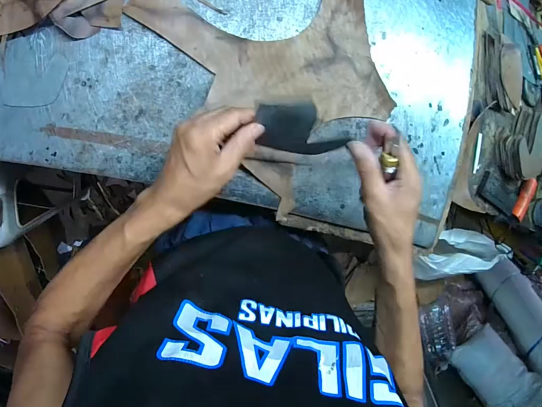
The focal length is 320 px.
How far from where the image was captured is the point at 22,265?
0.972m

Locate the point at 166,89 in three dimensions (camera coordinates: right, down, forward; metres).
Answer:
(-0.133, -0.155, 0.392)

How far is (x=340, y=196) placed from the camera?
1.568ft

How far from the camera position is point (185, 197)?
0.292 m

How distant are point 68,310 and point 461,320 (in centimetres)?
183.6

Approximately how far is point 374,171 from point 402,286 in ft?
0.421

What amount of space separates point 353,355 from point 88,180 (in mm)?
1268

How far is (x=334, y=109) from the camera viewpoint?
437 millimetres

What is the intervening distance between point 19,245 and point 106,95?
3.364ft

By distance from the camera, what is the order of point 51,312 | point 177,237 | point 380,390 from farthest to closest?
point 177,237
point 51,312
point 380,390

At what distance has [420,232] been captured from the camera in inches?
20.15

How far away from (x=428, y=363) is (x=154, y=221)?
5.988ft

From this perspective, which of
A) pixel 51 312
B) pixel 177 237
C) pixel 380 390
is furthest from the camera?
pixel 177 237

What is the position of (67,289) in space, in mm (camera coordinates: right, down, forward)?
(-210, 89, 276)

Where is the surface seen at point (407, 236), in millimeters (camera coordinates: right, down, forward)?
(146, 31, 316)

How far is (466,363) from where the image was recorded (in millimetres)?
1374

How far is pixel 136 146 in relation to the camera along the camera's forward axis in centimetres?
40.5

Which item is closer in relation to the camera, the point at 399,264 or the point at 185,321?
the point at 185,321

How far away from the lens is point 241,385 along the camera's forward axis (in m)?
0.210

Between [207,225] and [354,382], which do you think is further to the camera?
[207,225]

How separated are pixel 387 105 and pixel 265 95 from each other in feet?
0.616

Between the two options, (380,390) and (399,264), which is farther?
(399,264)

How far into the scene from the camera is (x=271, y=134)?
34.1 cm
